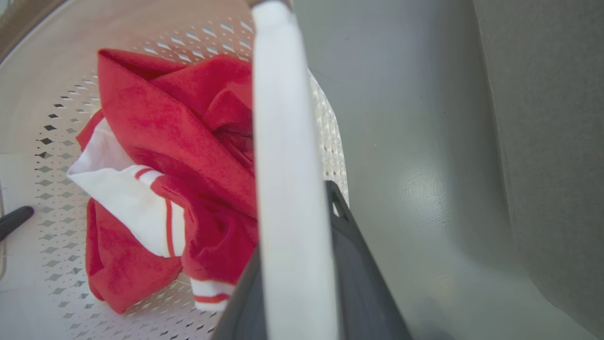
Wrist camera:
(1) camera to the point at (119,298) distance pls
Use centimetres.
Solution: 18
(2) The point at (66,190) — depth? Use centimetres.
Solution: 20
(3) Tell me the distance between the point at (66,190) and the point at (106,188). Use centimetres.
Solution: 10
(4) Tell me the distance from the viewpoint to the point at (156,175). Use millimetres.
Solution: 144
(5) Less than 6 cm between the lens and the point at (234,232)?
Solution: no
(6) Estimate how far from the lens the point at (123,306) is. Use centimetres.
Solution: 18
